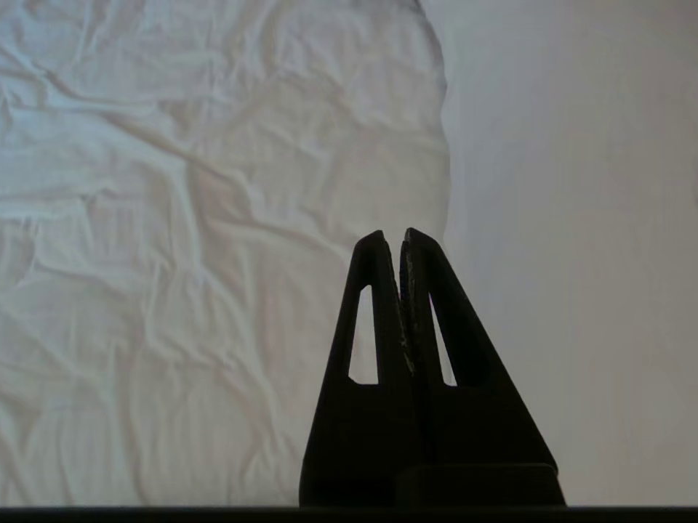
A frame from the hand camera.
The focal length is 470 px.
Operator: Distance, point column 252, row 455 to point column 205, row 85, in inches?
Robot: It comes to 21 inches.
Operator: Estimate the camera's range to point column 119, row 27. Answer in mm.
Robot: I'd estimate 784 millimetres.
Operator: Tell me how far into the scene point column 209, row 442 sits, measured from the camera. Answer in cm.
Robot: Roughly 53 centimetres.
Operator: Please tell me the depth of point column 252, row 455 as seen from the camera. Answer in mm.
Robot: 523 millimetres.
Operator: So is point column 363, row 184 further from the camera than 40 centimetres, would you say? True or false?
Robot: true
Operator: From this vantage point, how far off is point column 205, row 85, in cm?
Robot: Roughly 71 centimetres from the viewpoint.
